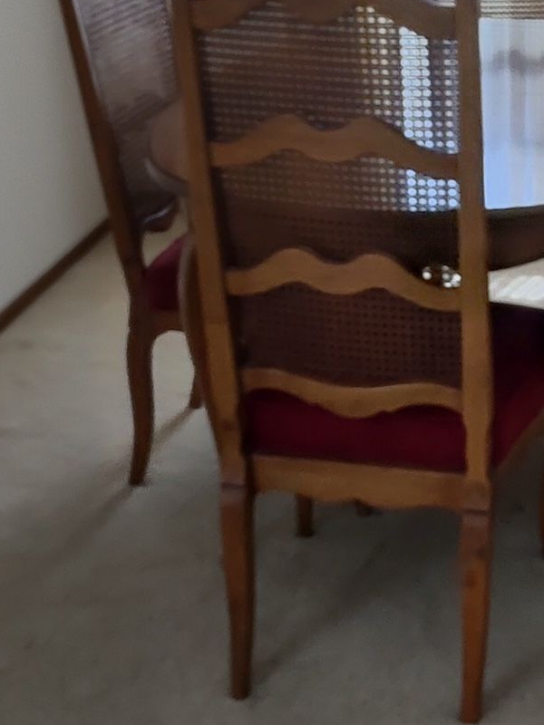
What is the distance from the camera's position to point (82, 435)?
2.88 meters

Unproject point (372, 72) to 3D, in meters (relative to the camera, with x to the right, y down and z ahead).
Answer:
(0.12, -0.36, 1.59)

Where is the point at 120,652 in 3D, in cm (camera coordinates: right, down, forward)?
(-25, 47, 217)

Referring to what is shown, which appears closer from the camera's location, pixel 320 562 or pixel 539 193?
pixel 539 193

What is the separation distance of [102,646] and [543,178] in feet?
3.45

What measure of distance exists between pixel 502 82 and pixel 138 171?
0.72 m

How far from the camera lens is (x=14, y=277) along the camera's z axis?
11.6ft

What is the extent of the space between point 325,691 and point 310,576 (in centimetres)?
32

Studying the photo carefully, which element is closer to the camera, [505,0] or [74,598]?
[74,598]

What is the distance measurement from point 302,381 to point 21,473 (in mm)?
1078

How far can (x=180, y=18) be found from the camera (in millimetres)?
1621

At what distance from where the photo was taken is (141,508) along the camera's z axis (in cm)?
258

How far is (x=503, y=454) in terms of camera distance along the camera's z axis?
6.14 feet

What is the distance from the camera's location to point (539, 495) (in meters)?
2.50

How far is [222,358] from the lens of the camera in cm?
187

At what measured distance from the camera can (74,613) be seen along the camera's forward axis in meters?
2.28

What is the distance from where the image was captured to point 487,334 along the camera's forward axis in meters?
1.71

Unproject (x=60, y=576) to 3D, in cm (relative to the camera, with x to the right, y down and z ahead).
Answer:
(-38, 38, 239)

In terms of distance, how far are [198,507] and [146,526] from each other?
108 millimetres

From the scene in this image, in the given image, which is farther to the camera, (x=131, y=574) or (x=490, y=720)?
(x=131, y=574)

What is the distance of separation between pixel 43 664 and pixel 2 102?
5.72 feet

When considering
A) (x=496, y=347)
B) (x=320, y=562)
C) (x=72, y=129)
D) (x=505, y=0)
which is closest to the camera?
(x=496, y=347)

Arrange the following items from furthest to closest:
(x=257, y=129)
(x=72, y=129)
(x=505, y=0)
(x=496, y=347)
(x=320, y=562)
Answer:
(x=72, y=129)
(x=505, y=0)
(x=320, y=562)
(x=496, y=347)
(x=257, y=129)
